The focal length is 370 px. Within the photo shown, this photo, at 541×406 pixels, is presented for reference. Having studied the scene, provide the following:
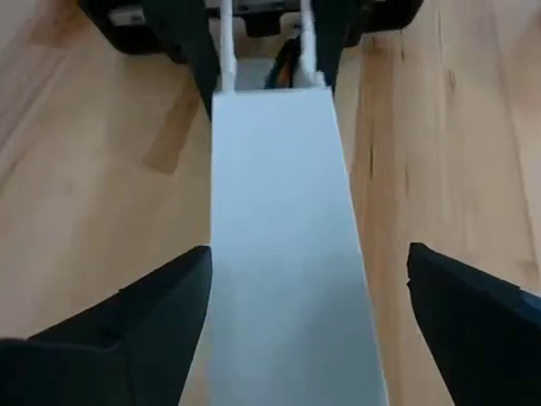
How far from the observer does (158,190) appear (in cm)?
18.7

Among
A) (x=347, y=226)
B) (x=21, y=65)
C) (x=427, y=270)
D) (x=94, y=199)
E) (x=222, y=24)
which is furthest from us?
(x=21, y=65)

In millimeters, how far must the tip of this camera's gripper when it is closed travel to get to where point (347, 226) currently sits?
17

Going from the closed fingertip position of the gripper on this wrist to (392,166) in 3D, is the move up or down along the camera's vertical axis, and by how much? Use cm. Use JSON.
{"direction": "up", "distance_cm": 3.8}

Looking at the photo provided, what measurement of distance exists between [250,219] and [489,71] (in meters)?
0.186

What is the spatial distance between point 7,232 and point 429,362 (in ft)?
0.665

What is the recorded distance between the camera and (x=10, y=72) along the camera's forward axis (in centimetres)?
22.8

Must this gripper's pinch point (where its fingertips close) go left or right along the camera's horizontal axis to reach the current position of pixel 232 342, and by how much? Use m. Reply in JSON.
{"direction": "left", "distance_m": 0.026}

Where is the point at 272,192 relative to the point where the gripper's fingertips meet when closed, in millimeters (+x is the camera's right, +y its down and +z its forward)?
(-14, -22, 11)

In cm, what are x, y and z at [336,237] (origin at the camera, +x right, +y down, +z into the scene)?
(2.1, 1.1, 11.4)

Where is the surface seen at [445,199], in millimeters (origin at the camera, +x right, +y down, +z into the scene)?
(86, -2, 177)

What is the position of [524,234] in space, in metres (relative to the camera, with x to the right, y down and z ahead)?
(0.120, 0.015, 0.166)

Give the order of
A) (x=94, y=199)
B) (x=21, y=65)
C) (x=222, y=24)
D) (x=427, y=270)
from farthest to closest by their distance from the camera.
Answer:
1. (x=21, y=65)
2. (x=94, y=199)
3. (x=222, y=24)
4. (x=427, y=270)

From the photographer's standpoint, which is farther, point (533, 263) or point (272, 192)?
point (533, 263)

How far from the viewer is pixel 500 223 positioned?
169 millimetres

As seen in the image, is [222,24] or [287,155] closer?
[287,155]

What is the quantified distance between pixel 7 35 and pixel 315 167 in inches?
9.46

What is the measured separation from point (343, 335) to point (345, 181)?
0.050 meters

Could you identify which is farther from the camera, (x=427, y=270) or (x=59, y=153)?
(x=59, y=153)

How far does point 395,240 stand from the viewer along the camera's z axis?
16.9 cm

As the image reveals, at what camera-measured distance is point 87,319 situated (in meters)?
0.064

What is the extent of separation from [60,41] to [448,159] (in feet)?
0.808

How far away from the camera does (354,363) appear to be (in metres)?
0.098

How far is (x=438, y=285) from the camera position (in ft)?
0.284

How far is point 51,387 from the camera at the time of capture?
43 millimetres

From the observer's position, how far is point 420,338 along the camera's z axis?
0.150 m

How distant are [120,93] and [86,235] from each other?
0.288 ft
